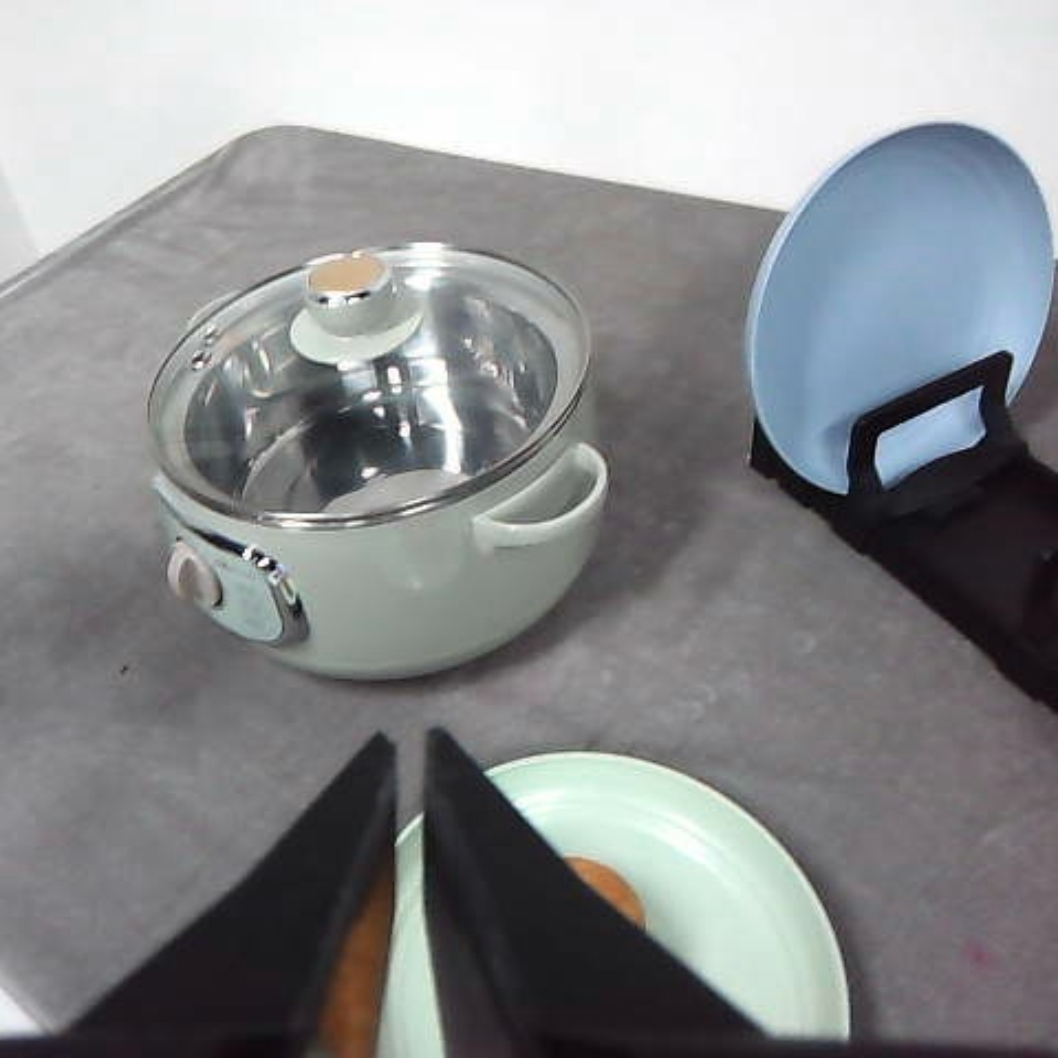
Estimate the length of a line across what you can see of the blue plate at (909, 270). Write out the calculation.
Actual size ≈ 19.4 cm
Edges: (750, 377), (1046, 211)
Size in pixels = √((1046 - 750)² + (377 - 211)²) = 339 px
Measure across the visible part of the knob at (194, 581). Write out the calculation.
Actual size ≈ 3.4 cm
Edges: (170, 557), (217, 604)
Size in pixels = √((217 - 170)² + (604 - 557)²) = 66 px
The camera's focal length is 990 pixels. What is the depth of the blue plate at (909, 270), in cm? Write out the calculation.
Depth = focal length · actual size / size in pixels = 990 · 19.4 / 339 = 56.7 cm
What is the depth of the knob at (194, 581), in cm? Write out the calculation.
Depth = focal length · actual size / size in pixels = 990 · 3.4 / 66 = 51.0 cm
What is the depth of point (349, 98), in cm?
107.0
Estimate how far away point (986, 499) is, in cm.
57.3
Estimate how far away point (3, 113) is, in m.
1.512
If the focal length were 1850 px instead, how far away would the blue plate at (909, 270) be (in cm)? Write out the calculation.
Depth = focal length · actual size / size in pixels = 1850 · 19.4 / 339 = 105.9 cm
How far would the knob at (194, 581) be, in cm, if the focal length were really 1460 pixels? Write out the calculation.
Depth = focal length · actual size / size in pixels = 1460 · 3.4 / 66 = 75.2 cm
